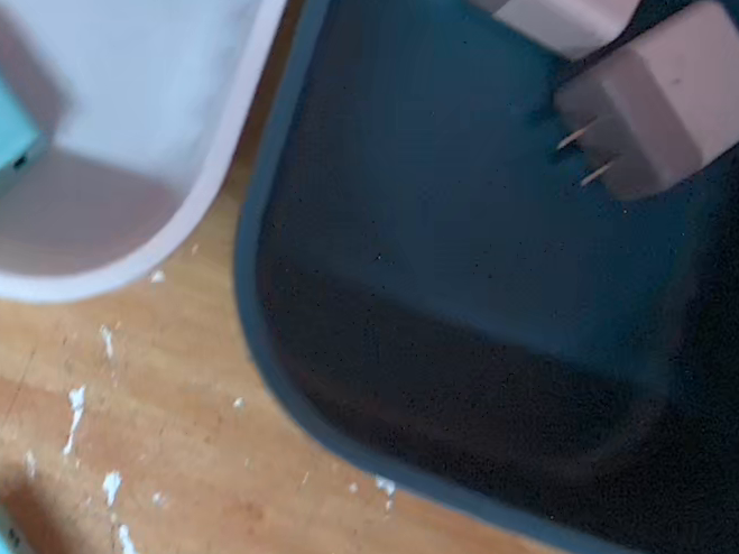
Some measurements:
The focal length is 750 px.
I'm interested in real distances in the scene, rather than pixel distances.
Checking: how far is the spot at pixel (167,382) from the spot at pixel (101,276)? Answer in a sentence.
Answer:
Measured in 3D, the distance from the spot at pixel (167,382) to the spot at pixel (101,276) is 7.4 cm.
Give the 3D distance separating the spot at pixel (99,417) and the spot at pixel (31,487). Answer in a sentence.
Answer:
Measured point to point, the spot at pixel (99,417) and the spot at pixel (31,487) are 3.1 cm apart.
Tell me the depth offset from the spot at pixel (101,276) to the spot at pixel (31,487). Answer in a sentence.
Answer:
Taking the spot at pixel (101,276) as the reference, the spot at pixel (31,487) is farther away by 4.9 cm.
How far from the camera would you say the spot at pixel (167,382) is? Answer in a sentence.
Answer:
The spot at pixel (167,382) sits 24.3 cm from the camera.
